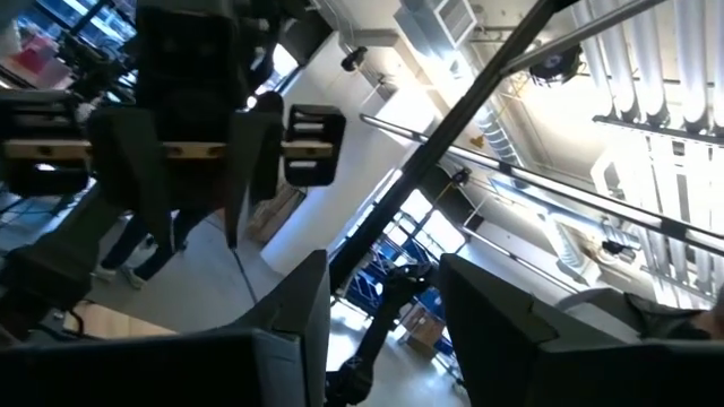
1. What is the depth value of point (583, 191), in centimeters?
250 centimeters
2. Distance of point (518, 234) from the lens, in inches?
204 inches
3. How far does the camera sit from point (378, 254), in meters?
5.21 meters
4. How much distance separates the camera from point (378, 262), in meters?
5.20 meters
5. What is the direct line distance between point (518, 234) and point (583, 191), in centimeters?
279 centimeters
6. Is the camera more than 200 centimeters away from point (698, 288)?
yes
